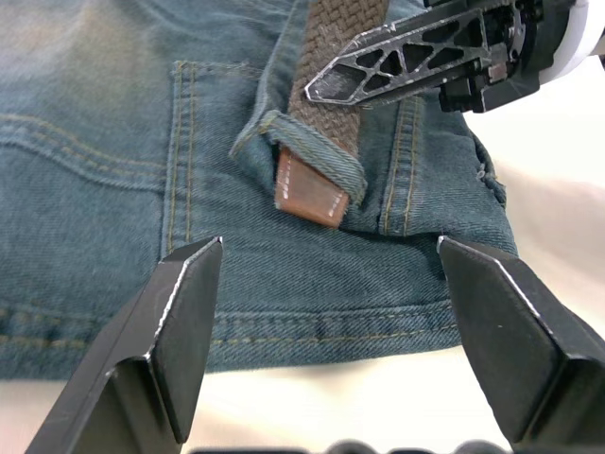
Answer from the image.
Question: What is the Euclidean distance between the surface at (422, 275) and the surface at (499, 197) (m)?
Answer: ~0.06m

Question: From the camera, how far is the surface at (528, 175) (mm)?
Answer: That's 219mm.

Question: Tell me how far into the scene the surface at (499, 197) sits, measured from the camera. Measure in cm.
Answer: 17cm or so.

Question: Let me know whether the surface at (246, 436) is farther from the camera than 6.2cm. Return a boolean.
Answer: true

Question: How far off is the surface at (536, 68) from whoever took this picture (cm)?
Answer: It's about 15cm away.

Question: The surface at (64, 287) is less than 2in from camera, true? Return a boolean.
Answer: false

